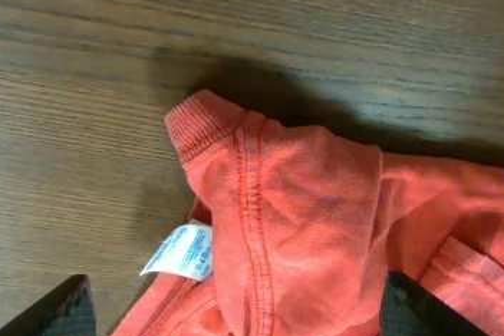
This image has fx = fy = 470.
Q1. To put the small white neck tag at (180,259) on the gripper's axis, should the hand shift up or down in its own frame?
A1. Down.

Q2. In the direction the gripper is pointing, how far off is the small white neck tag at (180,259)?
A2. About 8.9 centimeters.

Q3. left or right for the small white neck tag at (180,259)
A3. Left.

